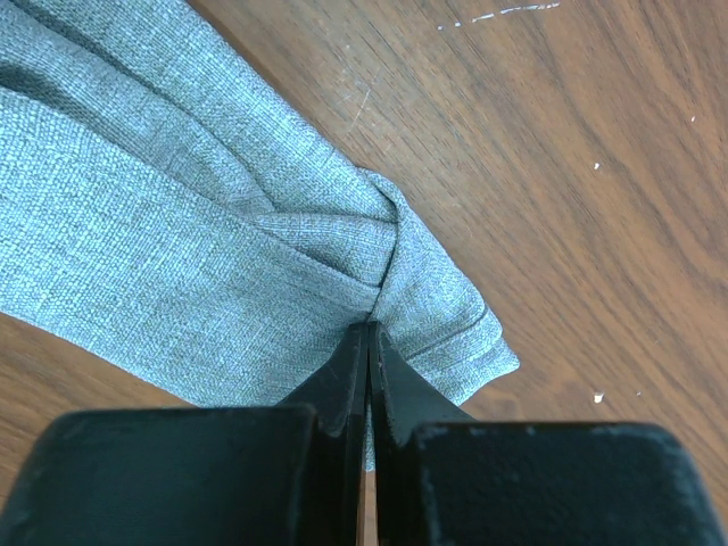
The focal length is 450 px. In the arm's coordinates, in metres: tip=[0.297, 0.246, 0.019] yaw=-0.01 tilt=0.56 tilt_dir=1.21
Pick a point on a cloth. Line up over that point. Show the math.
Cloth: pixel (188, 233)
Going straight down, the gripper lands at: (363, 320)
Offset right in the picture ~ -0.050 m
Offset up in the picture ~ 0.039 m
Picture right, in the arm's axes = (cos(yaw), sin(yaw)) = (cos(-0.01), sin(-0.01)) = (1.000, -0.010)
Picture up, in the arm's axes = (-sin(yaw), cos(yaw)) = (0.010, 1.000)
Move = offset right * picture right + offset up * picture up = -0.050 * (1.000, -0.010) + 0.039 * (0.010, 1.000) = (-0.050, 0.040) m
New position = tip + move = (0.297, 0.246) + (-0.050, 0.040) = (0.247, 0.286) m
Distance to move = sqrt((-0.050)**2 + 0.040**2) = 0.064 m
Lined up before the move (within 0.02 m)? 0.064 >= 0.02, so no
